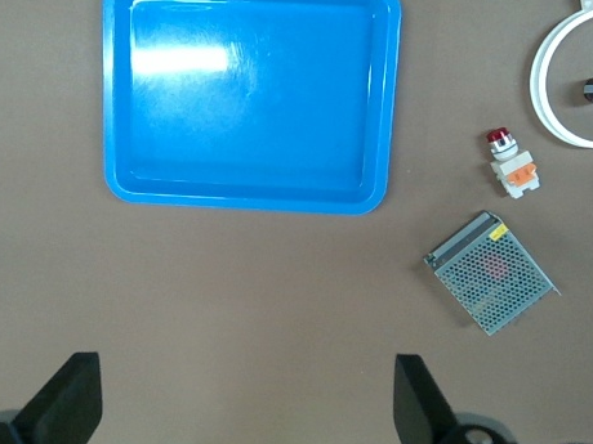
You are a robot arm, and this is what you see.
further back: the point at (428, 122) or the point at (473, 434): the point at (428, 122)
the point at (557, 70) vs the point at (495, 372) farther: the point at (495, 372)
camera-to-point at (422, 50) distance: 0.579 meters
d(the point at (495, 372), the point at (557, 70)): 0.391 meters
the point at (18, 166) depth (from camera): 0.606 meters
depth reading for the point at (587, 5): 0.556 meters
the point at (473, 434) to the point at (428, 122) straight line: 0.530 meters
